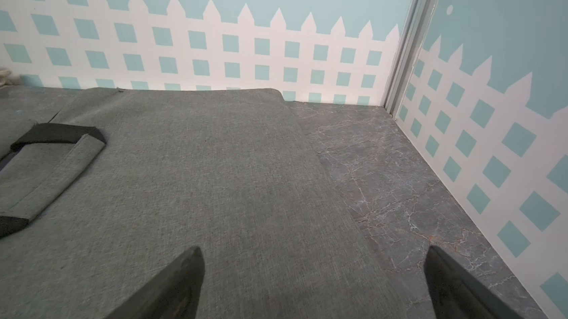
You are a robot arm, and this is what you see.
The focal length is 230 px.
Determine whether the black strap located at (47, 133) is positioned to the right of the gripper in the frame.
No
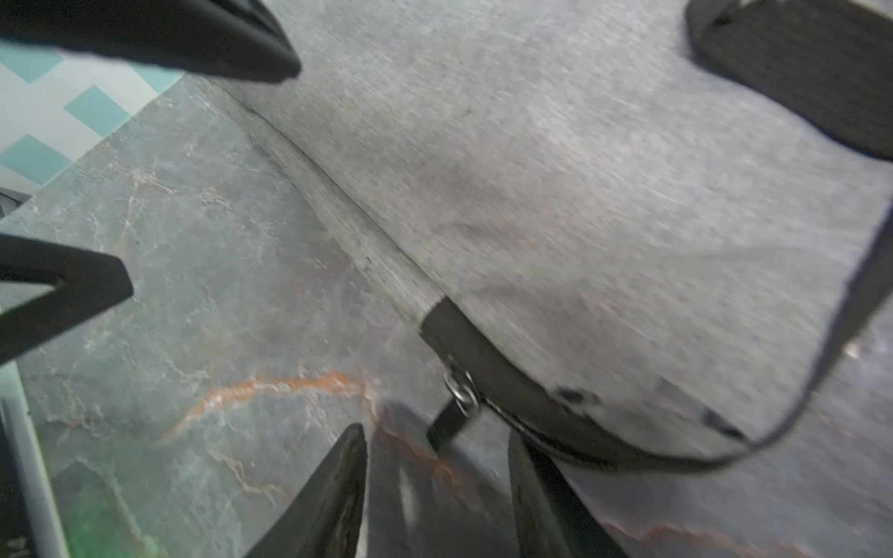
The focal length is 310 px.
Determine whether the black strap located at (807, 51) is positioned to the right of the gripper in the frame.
Yes
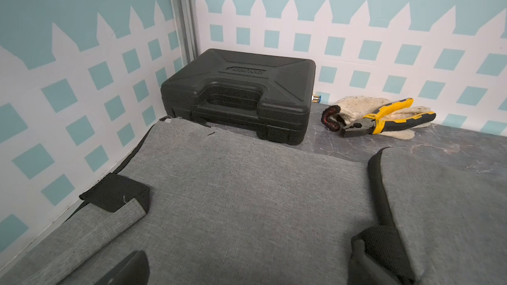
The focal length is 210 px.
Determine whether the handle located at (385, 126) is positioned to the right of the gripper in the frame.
Yes
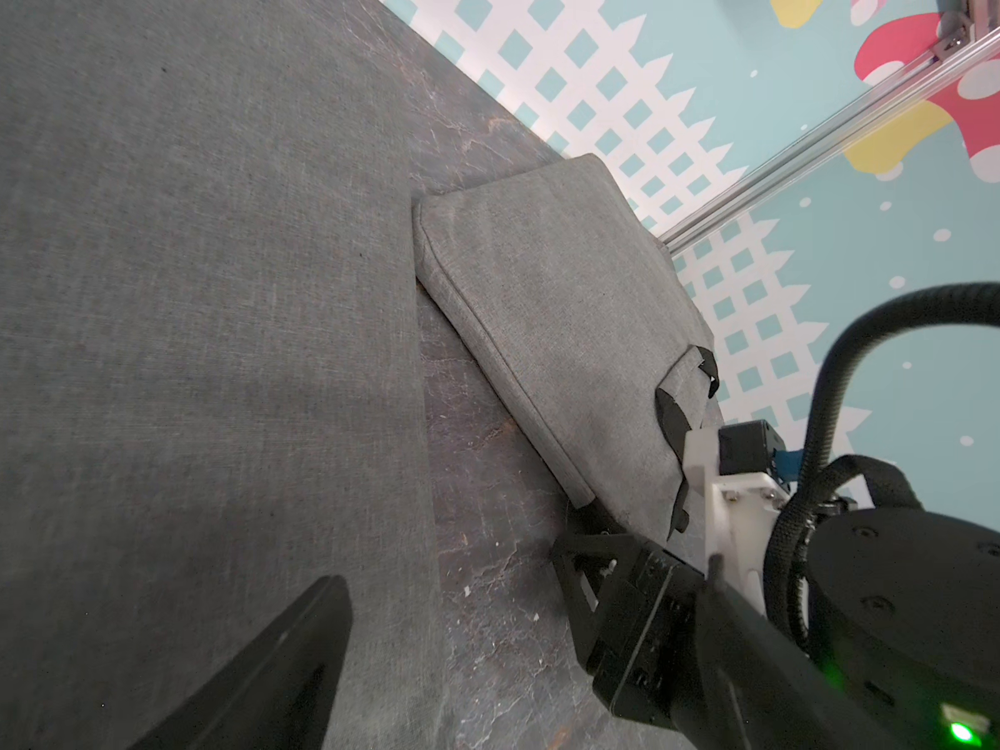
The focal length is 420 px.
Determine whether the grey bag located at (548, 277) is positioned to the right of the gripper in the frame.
Yes
